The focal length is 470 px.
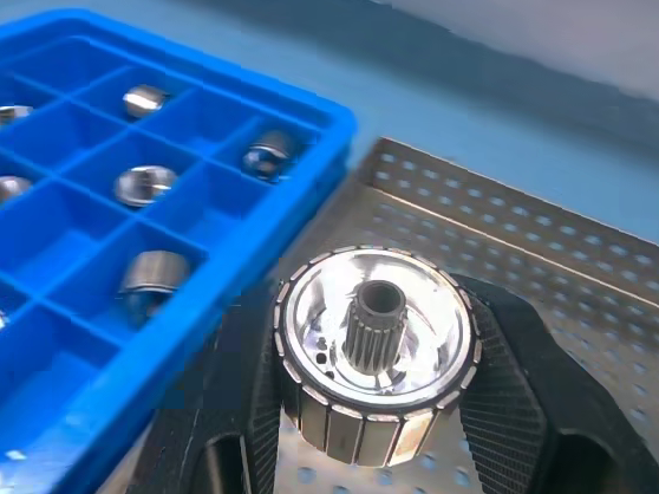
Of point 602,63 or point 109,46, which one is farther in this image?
point 602,63

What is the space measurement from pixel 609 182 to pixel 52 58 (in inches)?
16.84

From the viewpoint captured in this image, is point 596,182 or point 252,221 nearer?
point 252,221

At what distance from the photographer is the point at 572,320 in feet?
0.900

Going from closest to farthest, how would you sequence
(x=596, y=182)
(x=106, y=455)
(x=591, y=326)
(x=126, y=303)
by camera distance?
(x=106, y=455), (x=126, y=303), (x=591, y=326), (x=596, y=182)

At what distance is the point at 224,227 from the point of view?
275 millimetres

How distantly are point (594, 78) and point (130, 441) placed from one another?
0.522 metres

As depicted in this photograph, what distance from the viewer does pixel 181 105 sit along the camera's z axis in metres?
0.298

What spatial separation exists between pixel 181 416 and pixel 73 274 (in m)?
0.167

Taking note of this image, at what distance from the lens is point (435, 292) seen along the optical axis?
84 millimetres

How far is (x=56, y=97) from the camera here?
291 mm

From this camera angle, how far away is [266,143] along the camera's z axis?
0.286 m

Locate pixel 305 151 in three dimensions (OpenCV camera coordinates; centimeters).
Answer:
(-1.6, -6.0, 29.6)

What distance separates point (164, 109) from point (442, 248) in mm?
196

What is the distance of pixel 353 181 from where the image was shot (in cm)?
29.2

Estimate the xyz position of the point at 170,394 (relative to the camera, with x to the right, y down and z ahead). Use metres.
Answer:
(-0.022, 0.020, 0.063)

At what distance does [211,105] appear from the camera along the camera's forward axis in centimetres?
30.6

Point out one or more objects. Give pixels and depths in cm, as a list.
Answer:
- shiny roller (377,351): 7.5 cm
